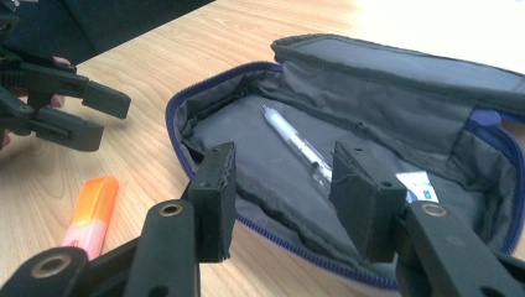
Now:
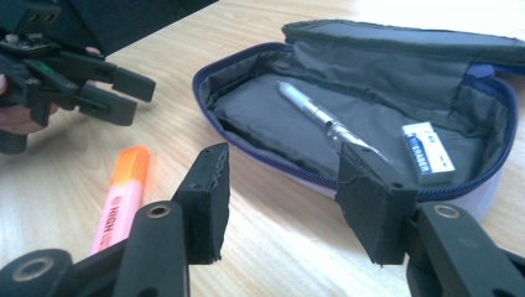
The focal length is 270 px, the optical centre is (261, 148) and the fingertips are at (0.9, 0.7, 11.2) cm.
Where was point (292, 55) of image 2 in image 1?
[281, 75]
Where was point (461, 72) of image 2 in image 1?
[463, 116]
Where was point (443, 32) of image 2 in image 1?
[445, 61]
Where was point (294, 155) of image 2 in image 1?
[273, 203]
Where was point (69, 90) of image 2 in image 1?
[23, 114]
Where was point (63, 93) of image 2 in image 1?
[15, 117]
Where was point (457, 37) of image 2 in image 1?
[460, 70]
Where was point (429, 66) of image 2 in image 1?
[428, 105]
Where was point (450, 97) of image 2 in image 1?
[450, 141]
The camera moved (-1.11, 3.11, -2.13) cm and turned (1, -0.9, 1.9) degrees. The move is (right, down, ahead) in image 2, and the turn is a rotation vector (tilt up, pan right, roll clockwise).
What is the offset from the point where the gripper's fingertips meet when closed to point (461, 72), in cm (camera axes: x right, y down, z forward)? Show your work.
Same point in image 1: (463, 116)
Lens distortion: small
Corrected for the turn = (463, 116) rotated by (-1, 0.9, -1.9) degrees = (468, 114)
Shift in y = 114 - 72 = 42 px
Pixels from centre = 114 - 148 = -34 px
Depth = (focal length * move down - pixels from centre * move ahead) / shift = (270 * 3.11 - (-34) * (-2.13)) / 42 = (839.7 - 72.42) / 42 = 767.28 / 42 = 18.3 cm
Right of the camera ~ 13.7 cm
Down from the camera ~ -5.2 cm
Offset = (right, down, depth) - fingertips = (13.7, -5.2, 18.3) - (0.9, 0.7, 11.2) = (12.8, -5.9, 7.1) cm
Between the fingers? no
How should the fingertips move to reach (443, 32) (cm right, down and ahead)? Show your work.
Same point in image 1: (445, 61)
Lens distortion: small
Corrected for the turn = (445, 61) rotated by (-1, 0.9, -1.9) degrees = (447, 59)
Shift in y = 59 - 32 = 27 px
Pixels from centre = 59 - 148 = -89 px
Depth = (focal length * move down - pixels from centre * move ahead) / shift = (270 * 3.11 - (-89) * (-2.13)) / 27 = (839.7 - 189.57) / 27 = 650.13 / 27 = 24.1 cm
Right of the camera ~ 16.4 cm
Down from the camera ~ -10.4 cm
Offset = (right, down, depth) - fingertips = (16.4, -10.4, 24.1) - (0.9, 0.7, 11.2) = (15.5, -11.1, 12.9) cm
Between the fingers? no
